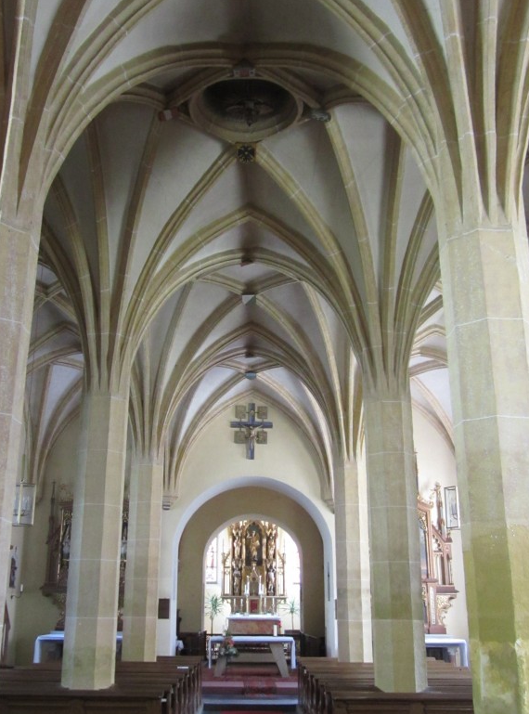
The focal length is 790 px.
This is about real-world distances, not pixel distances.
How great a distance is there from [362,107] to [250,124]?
1.85 m

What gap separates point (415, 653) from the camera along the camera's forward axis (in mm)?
11896

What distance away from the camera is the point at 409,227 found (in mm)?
12970

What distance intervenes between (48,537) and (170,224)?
14.9 metres

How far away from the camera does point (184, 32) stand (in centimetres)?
1028

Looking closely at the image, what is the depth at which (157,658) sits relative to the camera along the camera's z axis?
1991cm

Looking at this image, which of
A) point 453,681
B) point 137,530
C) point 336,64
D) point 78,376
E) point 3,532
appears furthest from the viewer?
point 78,376

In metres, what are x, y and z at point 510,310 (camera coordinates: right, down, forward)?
(2.25, -0.43, 7.31)

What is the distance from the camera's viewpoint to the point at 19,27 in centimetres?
757

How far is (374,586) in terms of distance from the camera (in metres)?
12.5

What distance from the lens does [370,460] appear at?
13.1 metres

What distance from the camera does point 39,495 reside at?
25.5 meters

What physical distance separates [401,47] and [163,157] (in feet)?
17.2

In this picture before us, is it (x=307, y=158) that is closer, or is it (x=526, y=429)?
(x=526, y=429)

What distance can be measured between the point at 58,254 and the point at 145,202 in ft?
5.61

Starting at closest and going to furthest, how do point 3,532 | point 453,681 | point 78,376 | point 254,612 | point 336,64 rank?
point 3,532
point 336,64
point 453,681
point 78,376
point 254,612

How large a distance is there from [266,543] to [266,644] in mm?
8200

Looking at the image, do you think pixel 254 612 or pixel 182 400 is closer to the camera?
pixel 182 400

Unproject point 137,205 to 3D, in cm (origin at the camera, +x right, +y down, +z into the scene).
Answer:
(-206, -246, 1278)

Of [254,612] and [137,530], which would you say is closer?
[137,530]

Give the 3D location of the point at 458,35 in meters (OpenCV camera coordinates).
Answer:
(1.94, -3.20, 7.87)

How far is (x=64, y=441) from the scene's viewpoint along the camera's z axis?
25.8m

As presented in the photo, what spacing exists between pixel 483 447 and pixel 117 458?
740cm
